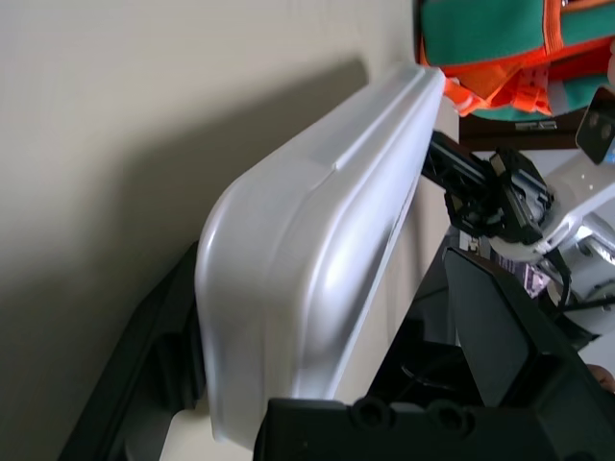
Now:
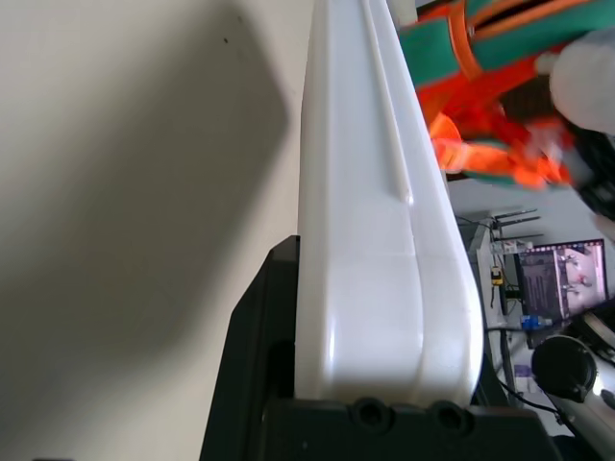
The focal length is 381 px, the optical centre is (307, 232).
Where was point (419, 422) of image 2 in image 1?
on the gripper
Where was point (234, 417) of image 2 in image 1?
on the gripper
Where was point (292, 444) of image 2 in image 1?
on the gripper
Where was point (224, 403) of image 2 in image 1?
on the gripper
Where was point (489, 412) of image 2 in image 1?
on the gripper
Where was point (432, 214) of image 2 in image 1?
moved
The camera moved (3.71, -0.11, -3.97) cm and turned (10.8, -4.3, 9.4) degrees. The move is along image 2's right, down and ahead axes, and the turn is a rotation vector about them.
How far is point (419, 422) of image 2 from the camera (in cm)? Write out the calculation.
Same point in image 1: it moves with the camera, so can't triangulate
Depth ≈ 5.9 cm
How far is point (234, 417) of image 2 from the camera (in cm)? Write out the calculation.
Same point in image 1: it moves with the camera, so can't triangulate
Depth ≈ 6.9 cm
